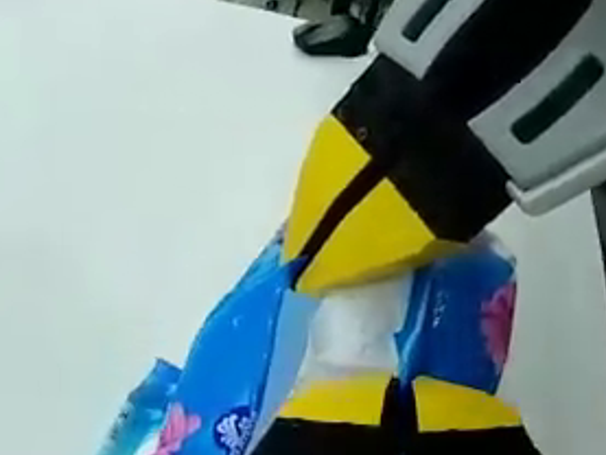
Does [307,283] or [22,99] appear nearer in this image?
[307,283]

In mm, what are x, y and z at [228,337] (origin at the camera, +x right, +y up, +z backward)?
(-23, -33, -135)

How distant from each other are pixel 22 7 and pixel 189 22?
11.59 inches

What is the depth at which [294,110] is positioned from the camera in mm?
445

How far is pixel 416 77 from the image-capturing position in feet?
0.355

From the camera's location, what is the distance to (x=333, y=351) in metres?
0.124

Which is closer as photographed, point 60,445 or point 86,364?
point 60,445

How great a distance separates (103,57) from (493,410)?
529mm

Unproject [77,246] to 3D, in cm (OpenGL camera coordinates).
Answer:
(-17.1, -1.9, -31.9)

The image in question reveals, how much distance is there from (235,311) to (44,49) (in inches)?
20.35

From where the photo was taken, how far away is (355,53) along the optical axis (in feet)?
1.724

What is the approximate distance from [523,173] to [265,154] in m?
0.324

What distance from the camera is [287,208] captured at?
364 millimetres

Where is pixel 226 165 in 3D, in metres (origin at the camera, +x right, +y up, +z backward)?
(-0.066, 0.051, -0.387)

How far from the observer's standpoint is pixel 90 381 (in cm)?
25.8

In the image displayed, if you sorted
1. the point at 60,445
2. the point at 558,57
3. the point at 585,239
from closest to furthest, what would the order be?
the point at 558,57 < the point at 60,445 < the point at 585,239

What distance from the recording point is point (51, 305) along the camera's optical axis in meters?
0.286

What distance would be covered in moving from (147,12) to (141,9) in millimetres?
14

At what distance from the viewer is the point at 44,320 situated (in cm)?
27.8

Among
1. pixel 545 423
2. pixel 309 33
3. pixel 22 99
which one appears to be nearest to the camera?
pixel 545 423

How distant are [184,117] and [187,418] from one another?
0.344 m

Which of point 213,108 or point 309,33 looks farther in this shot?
point 309,33

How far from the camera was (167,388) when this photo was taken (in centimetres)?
22.8
